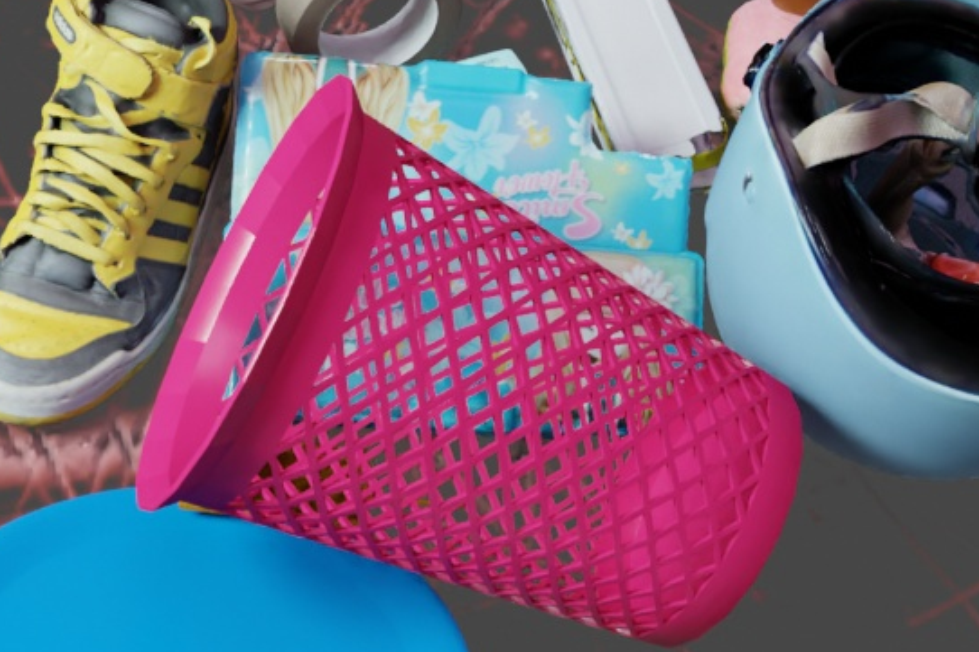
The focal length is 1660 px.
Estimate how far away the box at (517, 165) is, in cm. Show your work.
Edges: (236, 111), (689, 216)
Actual size ≈ 22.1 cm
Apparent size = √((689 - 236)² + (216 - 111)²) = 465 px
Depth = focal length × actual size / apparent size = 1660 × 22.1 / 465 = 78.9 cm
